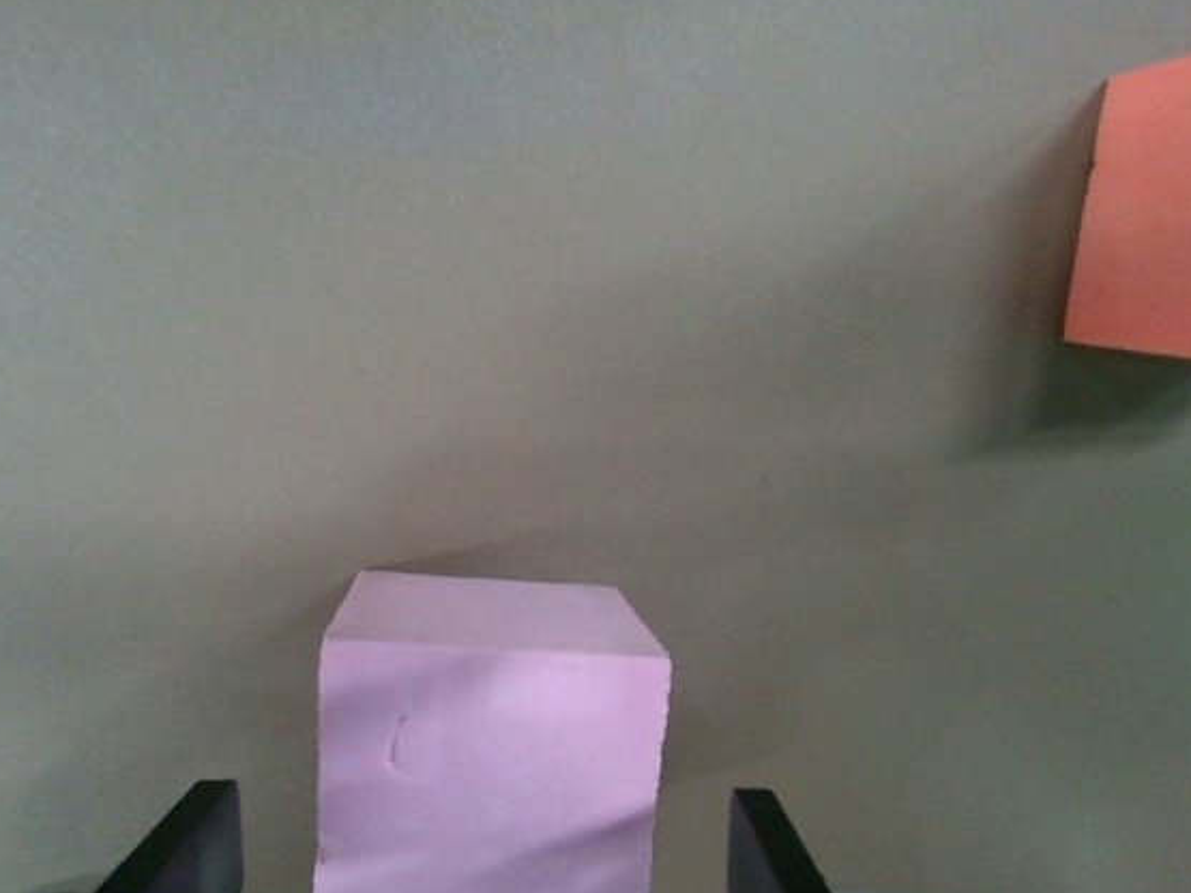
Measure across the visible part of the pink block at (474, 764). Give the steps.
Actual span ≈ 5.8 cm
Edges: (321, 759), (658, 771)
Span in the image = √((658 - 321)² + (771 - 759)²) = 337 px
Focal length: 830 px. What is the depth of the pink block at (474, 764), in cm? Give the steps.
Distance from the camera = focal length × actual span / span in the image = 830 × 5.8 / 337 = 14.3 cm
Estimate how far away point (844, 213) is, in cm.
19.0
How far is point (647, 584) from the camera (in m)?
0.209
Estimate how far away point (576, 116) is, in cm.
17.6
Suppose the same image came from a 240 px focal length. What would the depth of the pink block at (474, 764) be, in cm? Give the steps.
Distance from the camera = focal length × actual span / span in the image = 240 × 5.8 / 337 = 4.1 cm
